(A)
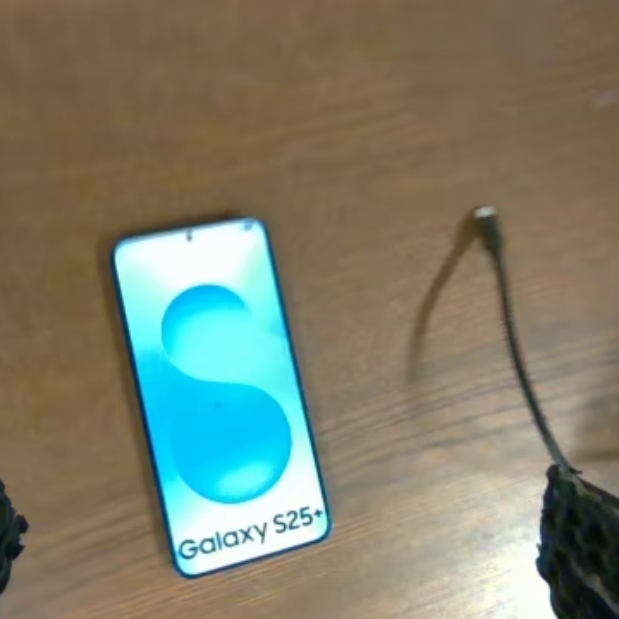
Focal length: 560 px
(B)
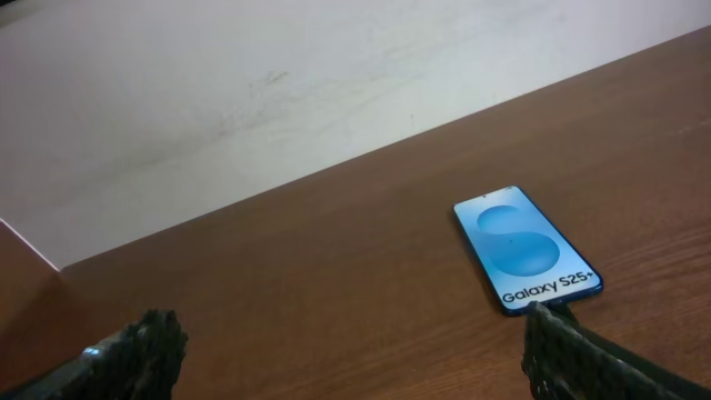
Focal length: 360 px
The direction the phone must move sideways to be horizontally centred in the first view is right.
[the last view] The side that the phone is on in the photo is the right.
